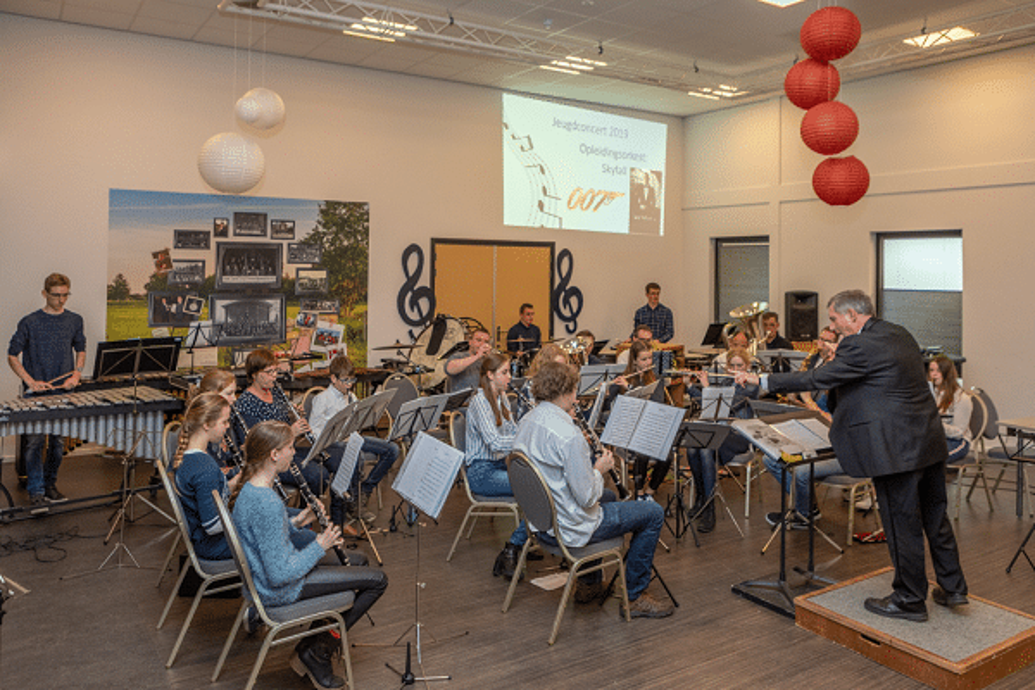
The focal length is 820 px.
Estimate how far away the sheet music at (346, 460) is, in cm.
438.5
